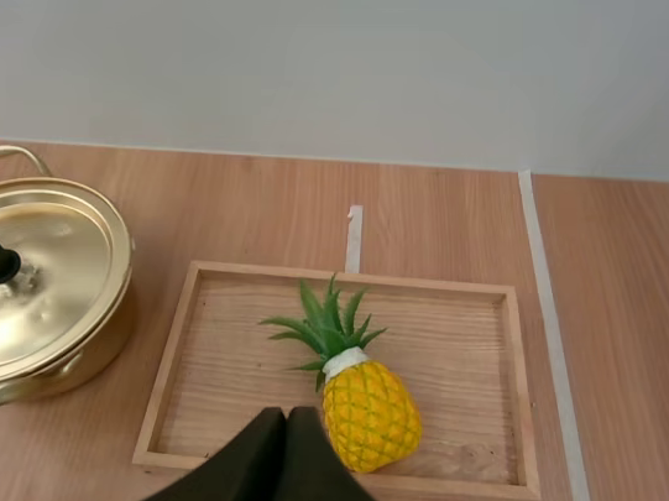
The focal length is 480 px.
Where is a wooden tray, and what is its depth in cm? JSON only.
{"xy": [451, 342], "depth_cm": 37.5}
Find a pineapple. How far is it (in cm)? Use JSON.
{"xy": [371, 417], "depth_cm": 28.5}
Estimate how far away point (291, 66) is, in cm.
40.2
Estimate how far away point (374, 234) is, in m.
0.440
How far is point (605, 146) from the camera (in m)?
0.451
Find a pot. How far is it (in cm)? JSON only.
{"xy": [38, 298], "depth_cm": 31.3}
